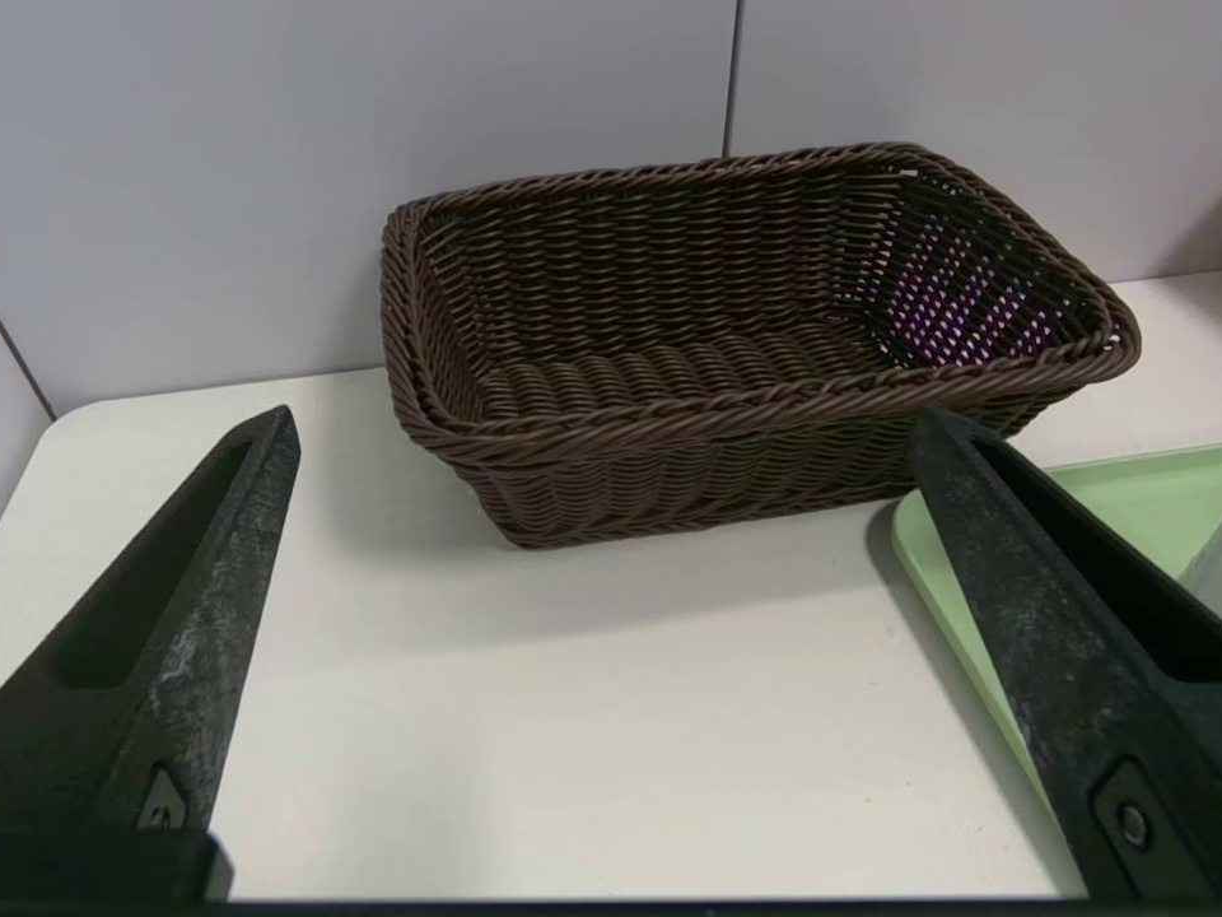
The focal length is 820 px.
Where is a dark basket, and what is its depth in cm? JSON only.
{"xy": [681, 333], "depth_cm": 47.7}
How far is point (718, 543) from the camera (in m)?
0.376
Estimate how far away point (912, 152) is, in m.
0.431
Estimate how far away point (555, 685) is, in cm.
32.8
